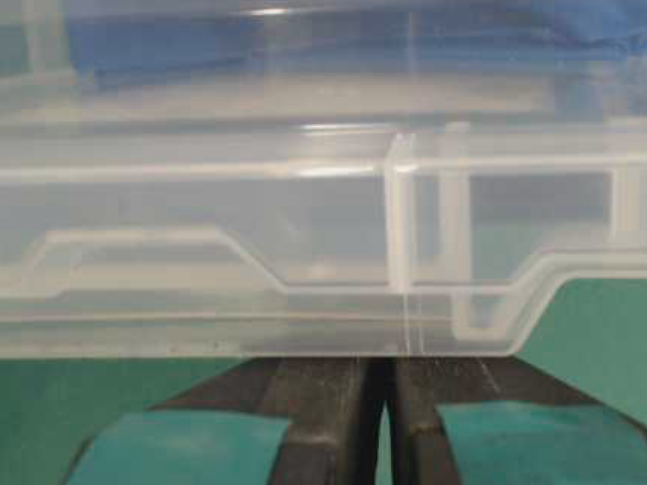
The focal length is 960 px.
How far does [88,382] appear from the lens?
0.308m

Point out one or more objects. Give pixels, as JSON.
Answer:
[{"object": "blue insert", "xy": [356, 43]}]

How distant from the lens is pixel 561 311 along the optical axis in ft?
0.905

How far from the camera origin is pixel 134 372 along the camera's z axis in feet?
0.997

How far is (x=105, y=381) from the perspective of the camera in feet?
1.005

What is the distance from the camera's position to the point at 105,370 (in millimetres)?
305

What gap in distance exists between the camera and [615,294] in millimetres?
272

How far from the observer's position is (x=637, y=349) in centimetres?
27.4

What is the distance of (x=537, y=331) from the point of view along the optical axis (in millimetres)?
279
